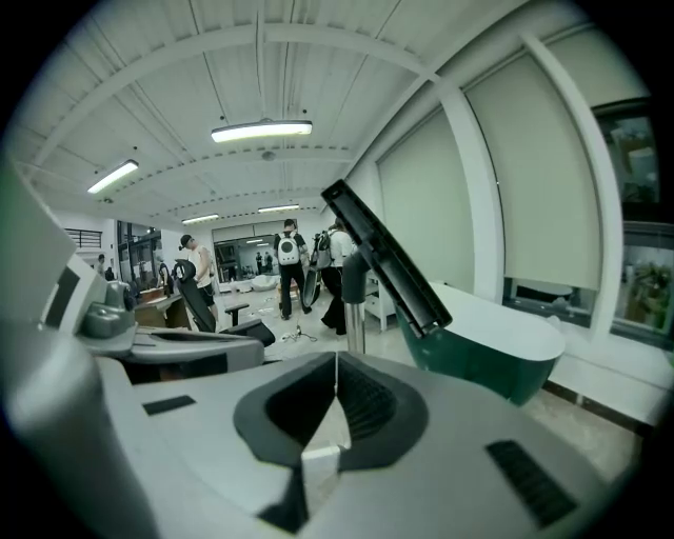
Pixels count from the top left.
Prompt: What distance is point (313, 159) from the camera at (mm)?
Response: 2404 millimetres

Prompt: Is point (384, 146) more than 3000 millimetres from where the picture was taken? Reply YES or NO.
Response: NO

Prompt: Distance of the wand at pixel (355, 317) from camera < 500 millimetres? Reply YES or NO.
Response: YES

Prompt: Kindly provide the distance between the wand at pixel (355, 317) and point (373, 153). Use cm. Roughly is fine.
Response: 289 centimetres

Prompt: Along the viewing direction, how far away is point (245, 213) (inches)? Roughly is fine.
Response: 169 inches

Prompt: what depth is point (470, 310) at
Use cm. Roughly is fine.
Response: 104 centimetres

